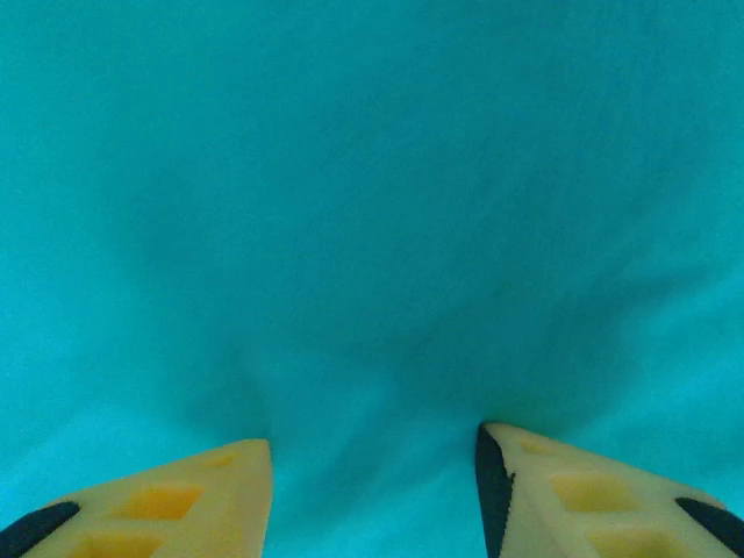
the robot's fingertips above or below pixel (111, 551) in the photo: Above.
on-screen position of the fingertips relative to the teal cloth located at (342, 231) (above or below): Below.
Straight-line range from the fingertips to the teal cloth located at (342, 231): 46 mm.
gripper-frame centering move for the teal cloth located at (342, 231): 5 mm left, then 45 mm up.
